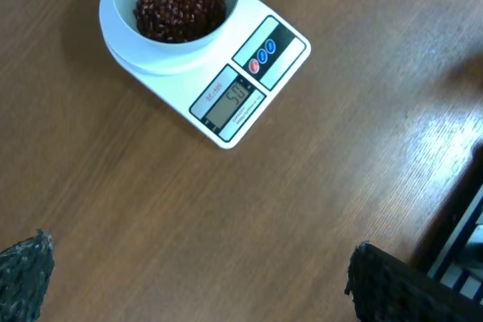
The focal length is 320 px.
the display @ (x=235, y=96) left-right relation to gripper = right
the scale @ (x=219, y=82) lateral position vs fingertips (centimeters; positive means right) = 1.5
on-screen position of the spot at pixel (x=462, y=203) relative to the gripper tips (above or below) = above
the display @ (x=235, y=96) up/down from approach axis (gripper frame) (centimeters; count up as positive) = -3.2
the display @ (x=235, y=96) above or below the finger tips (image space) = above
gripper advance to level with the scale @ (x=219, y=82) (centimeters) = 26.7
